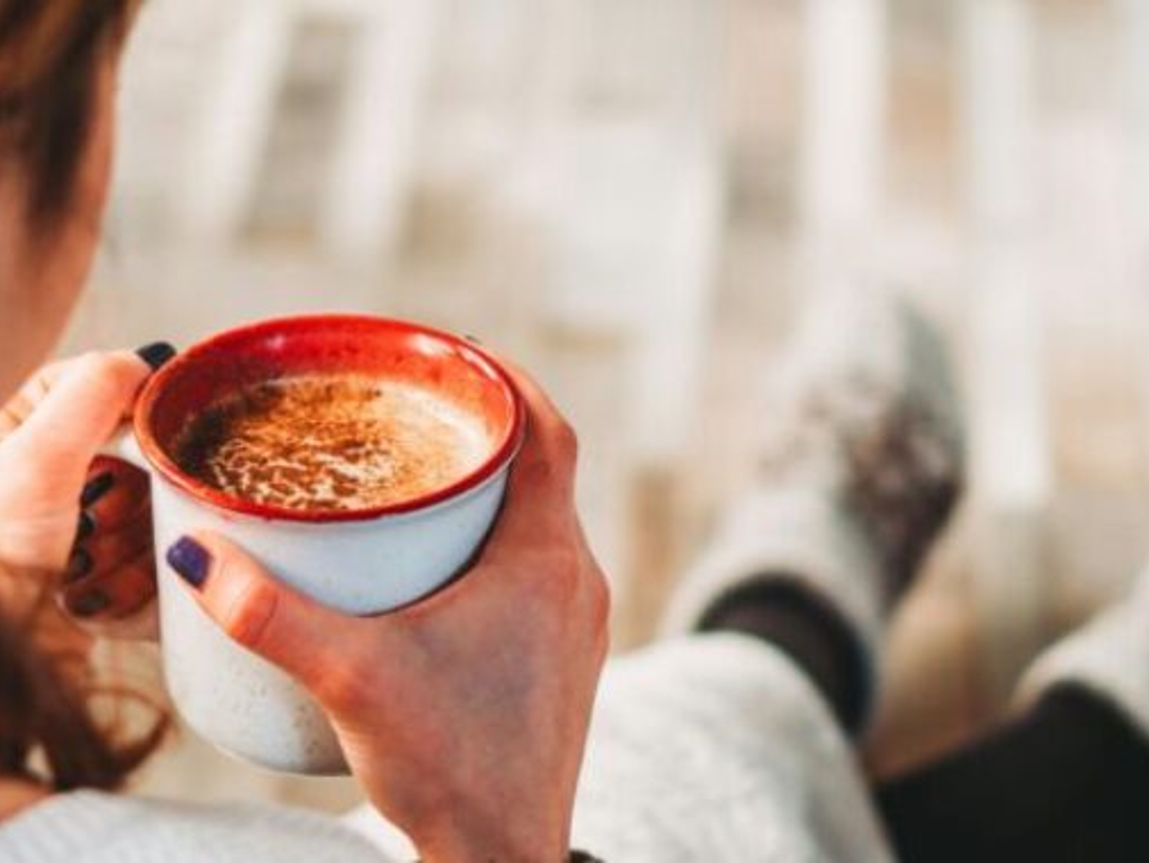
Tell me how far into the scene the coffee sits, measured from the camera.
About 28.4 in.
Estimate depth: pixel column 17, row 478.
The camera is 29.2 in from pixel column 17, row 478.
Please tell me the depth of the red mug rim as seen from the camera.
The red mug rim sits about 26.2 in away.
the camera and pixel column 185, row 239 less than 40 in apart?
no
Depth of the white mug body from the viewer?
It's about 27.0 in away.
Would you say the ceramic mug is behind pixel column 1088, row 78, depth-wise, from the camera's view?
no
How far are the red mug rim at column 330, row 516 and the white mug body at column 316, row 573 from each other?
Straight line: 1.0 in.
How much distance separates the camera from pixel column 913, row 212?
Roughly 59.9 in from the viewpoint.
